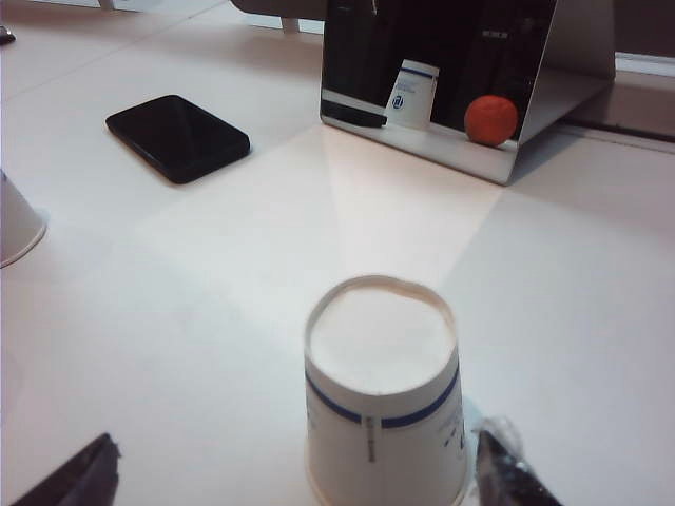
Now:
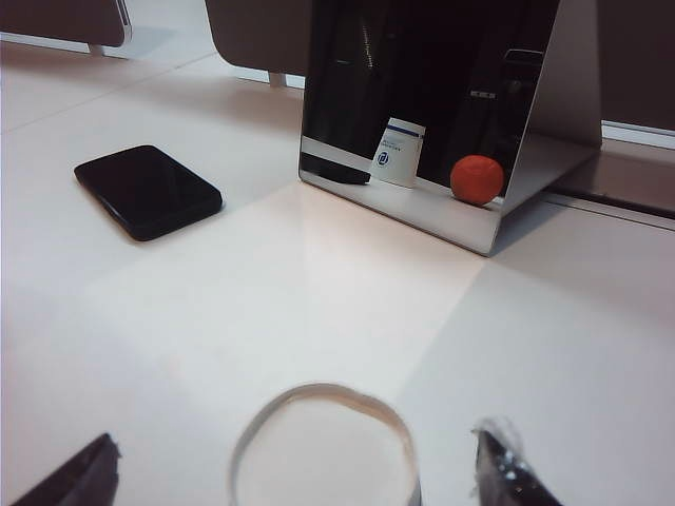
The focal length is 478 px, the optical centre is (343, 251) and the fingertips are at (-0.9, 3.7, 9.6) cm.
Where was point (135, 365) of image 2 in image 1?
[190, 291]
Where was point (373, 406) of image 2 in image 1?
[417, 291]
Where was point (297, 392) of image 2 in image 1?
[351, 283]
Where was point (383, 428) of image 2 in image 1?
[426, 308]
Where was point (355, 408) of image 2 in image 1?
[401, 294]
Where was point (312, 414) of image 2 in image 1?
[365, 300]
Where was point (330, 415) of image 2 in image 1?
[381, 299]
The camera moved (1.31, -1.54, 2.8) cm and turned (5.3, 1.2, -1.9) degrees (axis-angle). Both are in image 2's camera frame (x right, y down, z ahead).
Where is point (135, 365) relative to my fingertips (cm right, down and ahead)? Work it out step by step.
Match in image 1: (190, 291)
Lens distortion: small
With the camera's turn undone = (190, 291) rotated by (-5.3, -1.2, 1.9) degrees = (175, 331)
Parallax in x = 175 - 135 = 40 px
Pixels from centre = 175 - 343 = -168 px
Depth = (focal length * move right - pixels from centre * move ahead) / parallax = (478 * 1.31 - (-168) * 2.8) / 40 = (626.18 - (-470.4)) / 40 = 1096.58 / 40 = 27.4 cm
Right of the camera = (x - centre x) * depth / focal length = (135 - 343) * 27.4 / 478 = -11.9 cm
Down from the camera = (y - centre y) * depth / focal length = (365 - 251) * 27.4 / 478 = 6.5 cm
Offset = (right, down, depth) - fingertips = (-11.9, 6.5, 27.4) - (-0.9, 3.7, 9.6) = (-11.0, 2.8, 17.8) cm
Between the fingers? no
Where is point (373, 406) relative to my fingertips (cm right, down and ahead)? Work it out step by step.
Match in image 1: (417, 291)
Lens distortion: small
With the camera's turn undone = (417, 291) rotated by (-5.3, -1.2, 1.9) degrees = (406, 338)
Parallax in y = 338 - 406 = -68 px
Pixels from centre = 338 - 251 = 87 px
Depth = (focal length * move down - pixels from centre * move ahead) / parallax = (478 * (-1.54) - 87 * 2.8) / (-68) = (-736.12 - 243.6) / (-68) = -979.72 / (-68) = 14.4 cm
Right of the camera = (x - centre x) * depth / focal length = (373 - 343) * 14.4 / 478 = 0.9 cm
Down from the camera = (y - centre y) * depth / focal length = (406 - 251) * 14.4 / 478 = 4.7 cm
Offset = (right, down, depth) - fingertips = (0.9, 4.7, 14.4) - (-0.9, 3.7, 9.6) = (1.8, 1.0, 4.8) cm
Between the fingers? no
